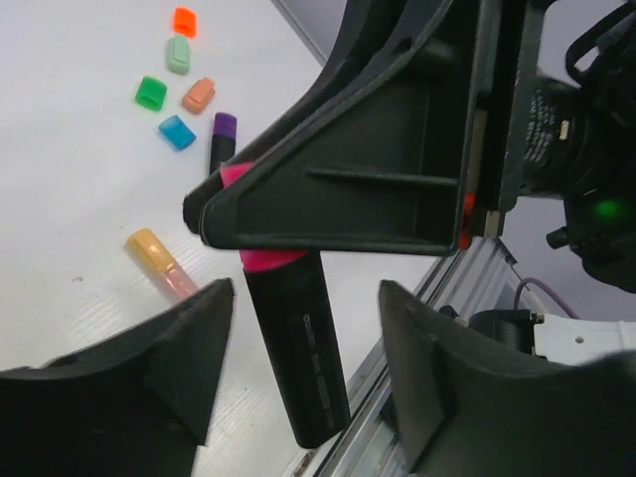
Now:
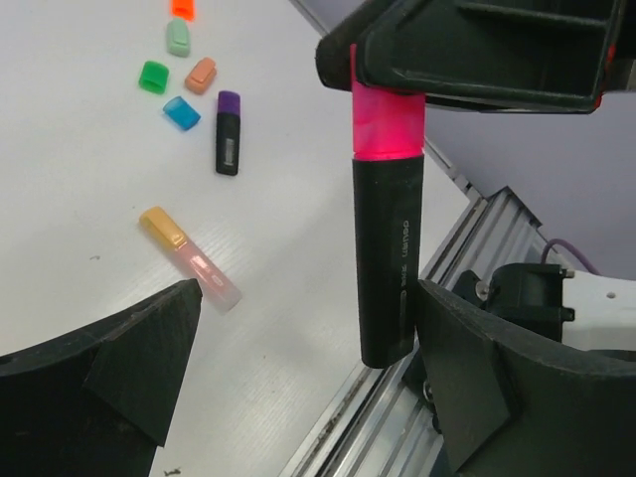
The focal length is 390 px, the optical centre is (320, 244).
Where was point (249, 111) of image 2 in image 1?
[245, 135]
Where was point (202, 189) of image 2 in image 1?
hidden
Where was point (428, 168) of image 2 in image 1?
hidden
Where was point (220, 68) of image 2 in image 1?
[218, 88]
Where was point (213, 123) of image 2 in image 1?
[208, 144]
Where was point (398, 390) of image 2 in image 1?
[375, 424]
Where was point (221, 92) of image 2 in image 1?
[217, 114]
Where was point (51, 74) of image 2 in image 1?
[44, 82]
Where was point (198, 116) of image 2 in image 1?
[193, 136]
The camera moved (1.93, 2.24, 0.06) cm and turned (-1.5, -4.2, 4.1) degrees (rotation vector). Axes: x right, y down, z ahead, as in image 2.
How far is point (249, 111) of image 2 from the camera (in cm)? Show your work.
Match in image 1: (245, 135)
Lens distortion: small
With the camera's turn undone = (245, 135) rotated by (1.5, 4.2, -4.1) degrees = (266, 130)
Disparity in y = 130 - 111 = 19 px
Pixels from centre = 130 - 244 = -114 px
Depth = (focal length * move down - pixels from centre * move ahead) / disparity = (390 * 2.24 - (-114) * 0.06) / 19 = (873.6 - (-6.84)) / 19 = 880.44 / 19 = 46.3 cm
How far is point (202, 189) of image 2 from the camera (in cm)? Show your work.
Match in image 1: hidden, so can't triangulate
Depth by eye: about 40.1 cm
